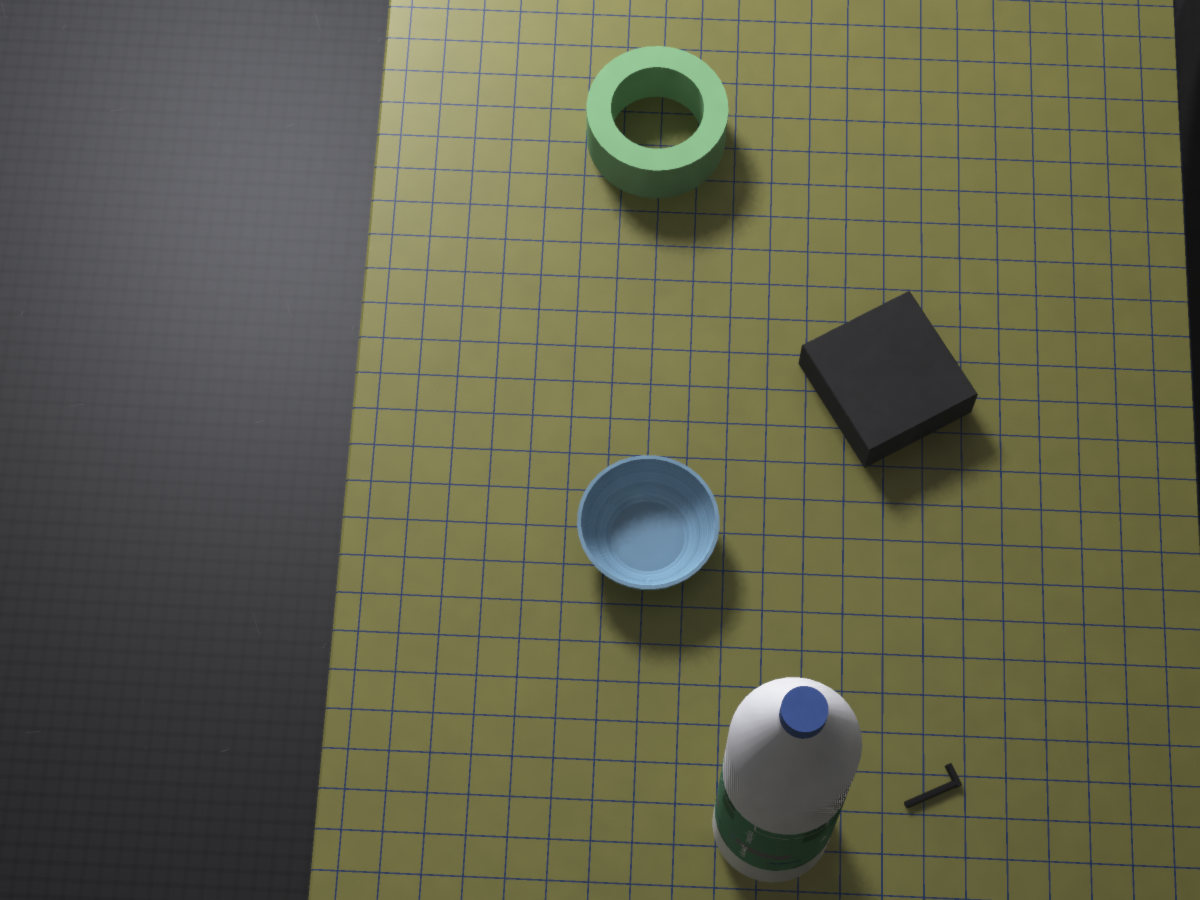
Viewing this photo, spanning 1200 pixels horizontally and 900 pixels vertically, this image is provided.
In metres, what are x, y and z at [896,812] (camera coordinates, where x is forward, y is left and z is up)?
(1.832, -0.221, -0.270)

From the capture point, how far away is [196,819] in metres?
2.471

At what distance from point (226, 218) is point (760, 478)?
998mm

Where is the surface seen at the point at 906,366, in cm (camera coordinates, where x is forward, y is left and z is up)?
(192.6, -24.0, 6.5)

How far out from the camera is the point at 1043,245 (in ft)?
6.588

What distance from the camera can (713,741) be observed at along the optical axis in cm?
185.2

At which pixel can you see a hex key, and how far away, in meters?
(936, 790), 1.833 meters

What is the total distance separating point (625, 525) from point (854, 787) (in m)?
0.268

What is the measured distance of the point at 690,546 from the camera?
1.902m

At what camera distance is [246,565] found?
2572mm

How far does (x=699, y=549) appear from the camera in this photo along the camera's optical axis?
1892 mm

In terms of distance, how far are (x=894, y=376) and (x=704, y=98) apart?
0.283m

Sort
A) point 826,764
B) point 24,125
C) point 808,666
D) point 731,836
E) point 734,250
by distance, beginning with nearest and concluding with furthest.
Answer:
point 826,764
point 731,836
point 808,666
point 734,250
point 24,125

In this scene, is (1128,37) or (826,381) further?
(1128,37)

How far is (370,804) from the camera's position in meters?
1.834

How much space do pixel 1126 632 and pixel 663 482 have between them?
374mm

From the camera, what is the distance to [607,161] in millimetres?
2000

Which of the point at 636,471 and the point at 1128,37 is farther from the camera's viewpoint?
the point at 1128,37
